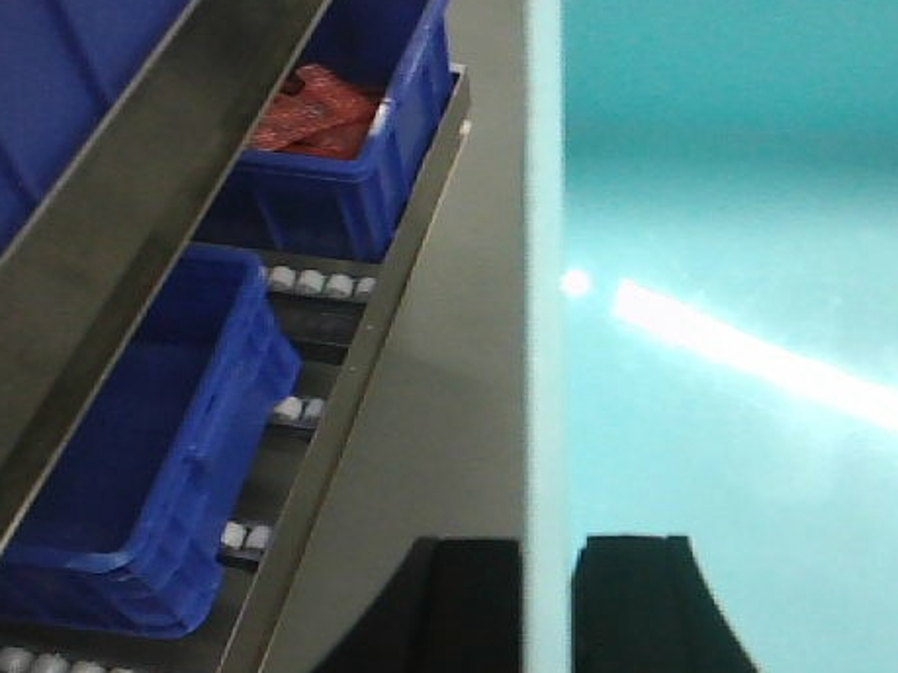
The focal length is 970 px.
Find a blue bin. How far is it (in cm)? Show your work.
Position in the image: (149, 558)
Edge pixels: (79, 627), (269, 307)
Size in pixels = √((269 - 79)² + (627 - 307)²) = 372 px
Physical size ≈ 33.3 cm
Distance from the camera = focal length · physical size / size in pixels = 970 · 33.3 / 372 = 86.8 cm
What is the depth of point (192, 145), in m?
0.58
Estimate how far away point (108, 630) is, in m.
0.88
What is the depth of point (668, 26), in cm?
24.6
